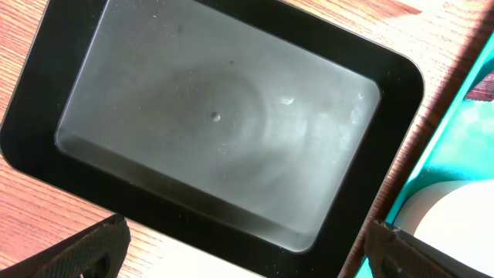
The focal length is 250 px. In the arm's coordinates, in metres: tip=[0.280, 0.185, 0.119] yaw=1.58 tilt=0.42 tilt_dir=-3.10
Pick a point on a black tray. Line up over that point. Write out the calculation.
Black tray: at (33, 154)
Going straight down, the gripper lands at: (248, 172)
Gap right in the image ≈ -0.175 m
Gap up in the image ≈ 0.016 m
Image right, in the arm's axes = (cos(yaw), sin(yaw)) = (cos(1.58), sin(1.58)) = (-0.009, 1.000)
Image up, in the arm's axes = (-sin(yaw), cos(yaw)) = (-1.000, -0.009)
Move = gap right * image right + gap up * image up = -0.175 * (-0.009, 1.000) + 0.016 * (-1.000, -0.009) = (-0.014, -0.175) m
Target = tip + move = (0.280, 0.185) + (-0.014, -0.175) = (0.266, 0.010) m
Length of the move = sqrt((-0.014)^2 + (-0.175)^2) = 0.176 m
Lined up already (within 0.02 m)? 0.176 >= 0.02, so no
